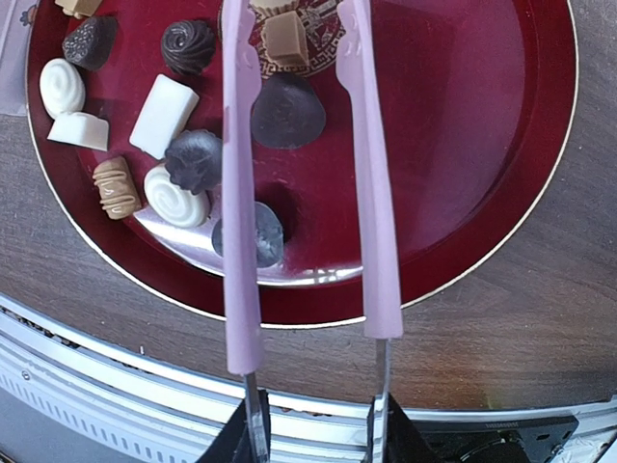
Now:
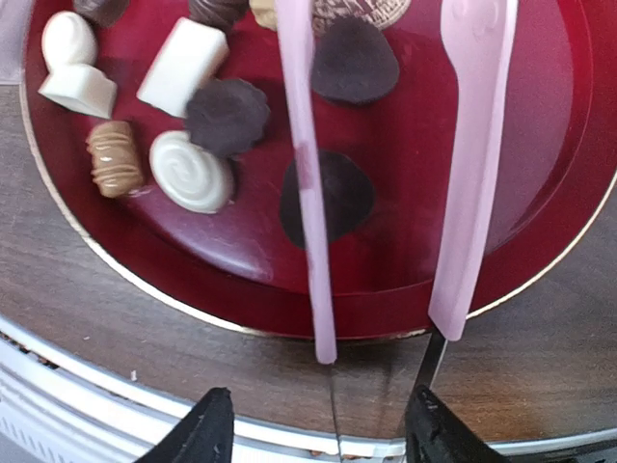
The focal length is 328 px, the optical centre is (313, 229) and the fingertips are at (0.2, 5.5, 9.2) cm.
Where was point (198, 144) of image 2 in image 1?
[177, 183]
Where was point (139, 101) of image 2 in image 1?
[131, 144]
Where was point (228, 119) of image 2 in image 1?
[199, 163]
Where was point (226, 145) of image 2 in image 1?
[198, 183]
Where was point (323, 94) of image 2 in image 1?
[266, 145]
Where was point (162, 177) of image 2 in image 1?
[154, 204]
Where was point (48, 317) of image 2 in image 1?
[70, 308]
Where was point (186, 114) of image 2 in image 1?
[167, 159]
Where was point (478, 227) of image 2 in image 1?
[377, 256]
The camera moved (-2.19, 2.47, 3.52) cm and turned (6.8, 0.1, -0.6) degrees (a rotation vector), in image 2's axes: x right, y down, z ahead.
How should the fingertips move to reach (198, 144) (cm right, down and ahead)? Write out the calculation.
Match in image 1: (177, 183)
Lens distortion: small
Without the rotation = (177, 183) rotated by (-6.8, -0.1, 0.6) degrees = (178, 221)
Disparity in y = 221 - 144 = 77 px
Pixels from centre = 221 - 229 = -8 px
Depth = (focal length · move down - pixels from centre · move ahead) / disparity = (328 · 2.47 - (-8) · 3.52) / 77 = (810.16 - (-28.16)) / 77 = 838.32 / 77 = 10.9 cm
Right of the camera ≈ -4.1 cm
Down from the camera ≈ -3.0 cm
From the fingertips = (right, down, depth) - fingertips = (-4.1, -3.0, 10.9) - (0.2, 5.5, 9.2) = (-4.3, -8.5, 1.7) cm
If I closed now, would that point be between the fingertips? no
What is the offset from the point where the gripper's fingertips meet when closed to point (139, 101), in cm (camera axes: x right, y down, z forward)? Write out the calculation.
Match in image 1: (131, 144)
Lens distortion: large, but it mostly cancels out here
Without the rotation = (131, 144) rotated by (-6.8, -0.1, 0.6) degrees = (135, 183)
Disparity in y = 183 - 101 = 82 px
Pixels from centre = 183 - 229 = -46 px
Depth = (focal length · move down - pixels from centre · move ahead) / disparity = (328 · 2.47 - (-46) · 3.52) / 82 = (810.16 - (-161.92)) / 82 = 972.08 / 82 = 11.9 cm
Right of the camera ≈ -7.4 cm
Down from the camera ≈ -5.4 cm
From the fingertips = (right, down, depth) - fingertips = (-7.4, -5.4, 11.9) - (0.2, 5.5, 9.2) = (-7.6, -10.9, 2.7) cm
If I closed now, would that point be between the fingertips? no
